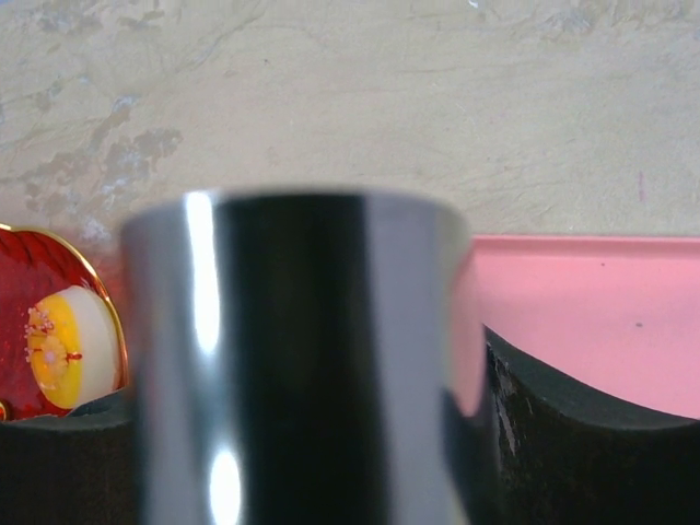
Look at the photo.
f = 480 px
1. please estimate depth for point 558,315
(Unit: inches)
Maybe 9.5 inches.
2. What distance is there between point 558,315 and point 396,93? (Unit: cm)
approx 17.0 centimetres
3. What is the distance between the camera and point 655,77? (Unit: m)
0.270 metres, roughly.
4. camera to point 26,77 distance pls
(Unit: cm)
Depth: 39.0 centimetres.
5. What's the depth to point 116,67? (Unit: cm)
It's 37.0 centimetres away.
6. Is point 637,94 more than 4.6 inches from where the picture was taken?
Yes
